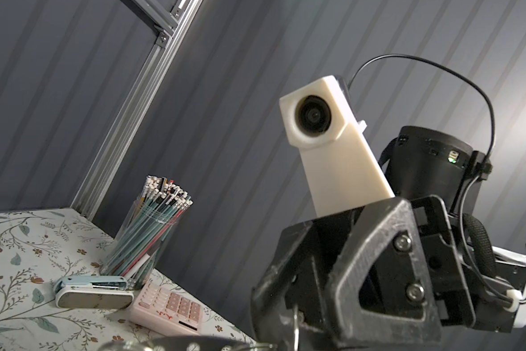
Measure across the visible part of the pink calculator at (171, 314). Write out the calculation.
Physical size ≈ 11.6 cm
Endpoints: (135, 299), (199, 327)
Size in pixels = √((199 - 135)² + (327 - 299)²) = 70 px
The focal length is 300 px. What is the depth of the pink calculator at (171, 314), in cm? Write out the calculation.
Depth = focal length × physical size / size in pixels = 300 × 11.6 / 70 = 49.7 cm
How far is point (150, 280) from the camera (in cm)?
60.3
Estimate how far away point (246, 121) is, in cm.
68.5
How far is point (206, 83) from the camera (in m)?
0.700
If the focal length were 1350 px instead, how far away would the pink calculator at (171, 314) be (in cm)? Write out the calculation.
Depth = focal length × physical size / size in pixels = 1350 × 11.6 / 70 = 223.7 cm
